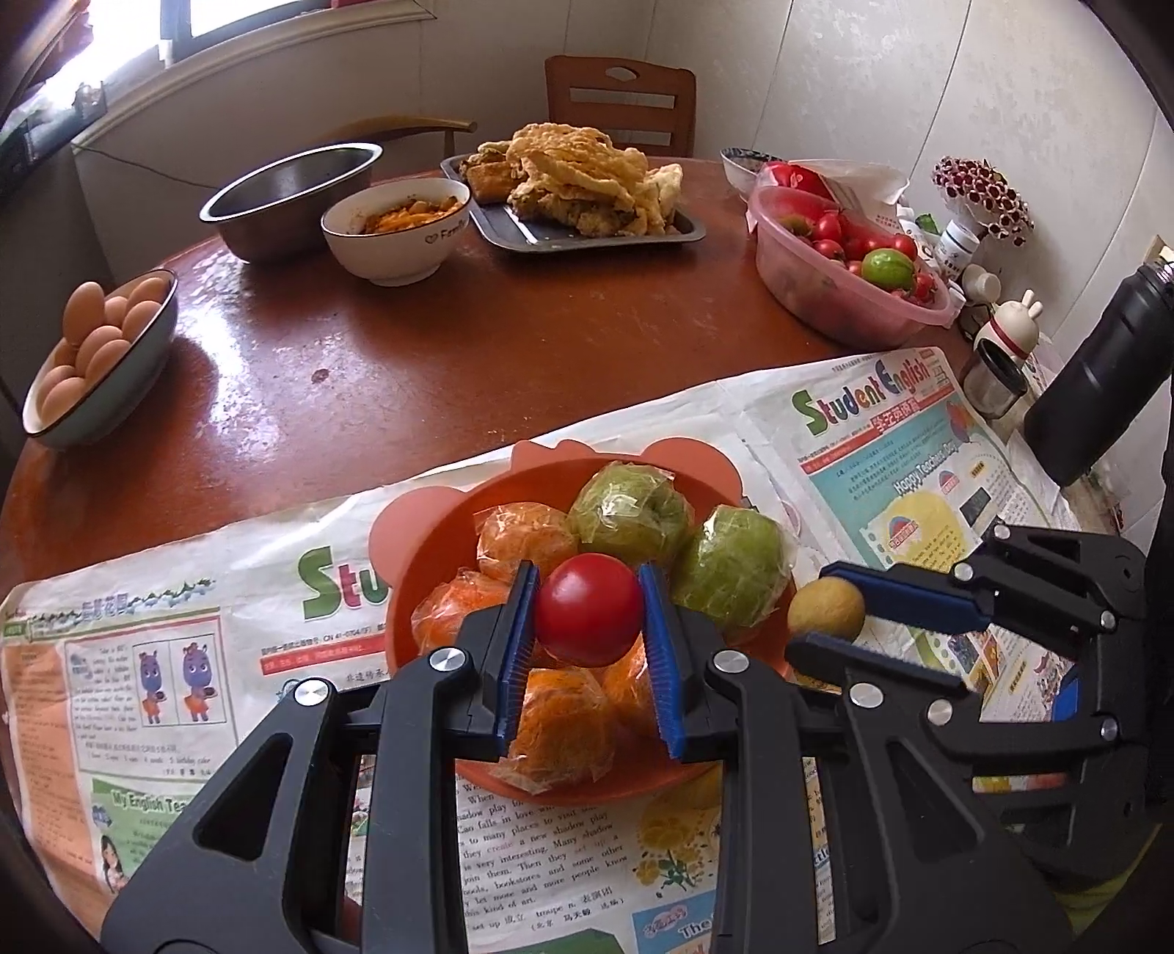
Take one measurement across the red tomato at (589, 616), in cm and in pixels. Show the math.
Actual size: about 2.9 cm
Edges: (584, 668), (596, 553)
Size in pixels = sqrt((596 - 584)^2 + (668 - 553)^2) = 116 px
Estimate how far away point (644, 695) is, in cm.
12.7
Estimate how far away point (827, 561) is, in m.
0.21
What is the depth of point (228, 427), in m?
0.21
